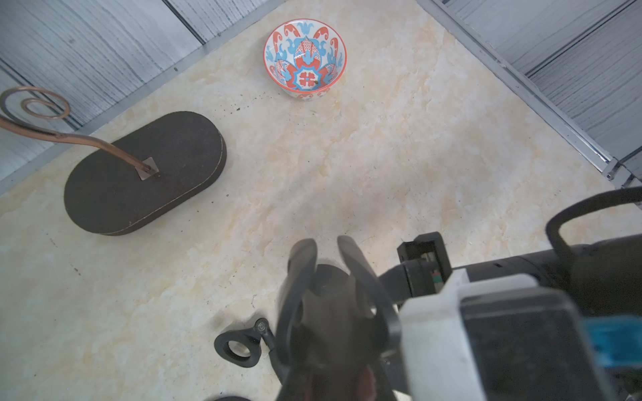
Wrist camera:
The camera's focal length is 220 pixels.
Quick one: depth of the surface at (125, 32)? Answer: 32.2 cm
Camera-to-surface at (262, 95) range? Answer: 37.2 cm
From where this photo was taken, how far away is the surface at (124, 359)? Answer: 28.5 cm
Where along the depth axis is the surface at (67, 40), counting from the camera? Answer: 29.0 cm
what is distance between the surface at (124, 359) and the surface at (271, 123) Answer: 36.0 cm
